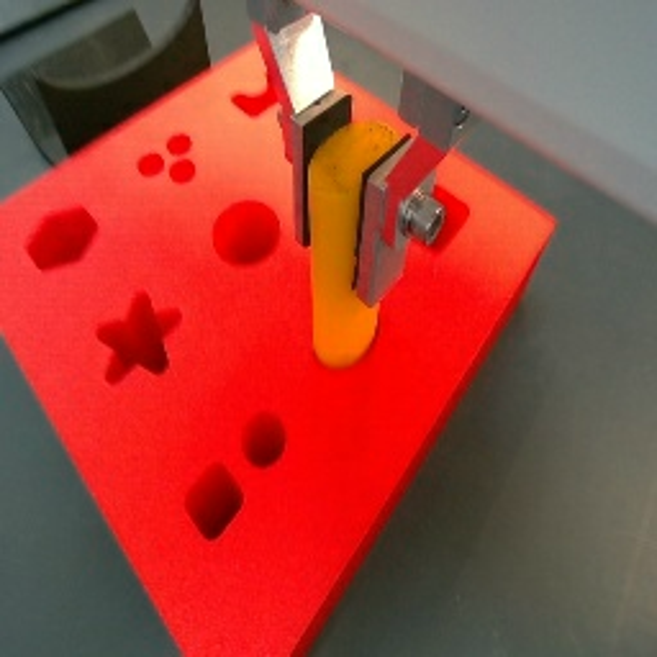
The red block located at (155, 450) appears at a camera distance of 15.7 cm.
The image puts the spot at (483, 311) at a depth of 18.9 cm.
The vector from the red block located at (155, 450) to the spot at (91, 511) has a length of 6.9 cm.
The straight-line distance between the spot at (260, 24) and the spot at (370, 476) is 12.0 cm.
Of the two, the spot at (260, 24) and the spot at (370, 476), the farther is the spot at (370, 476).
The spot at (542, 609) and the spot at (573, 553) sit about 2.7 cm from each other.
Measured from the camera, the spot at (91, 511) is 19.5 cm away.
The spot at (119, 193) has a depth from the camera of 22.3 cm.
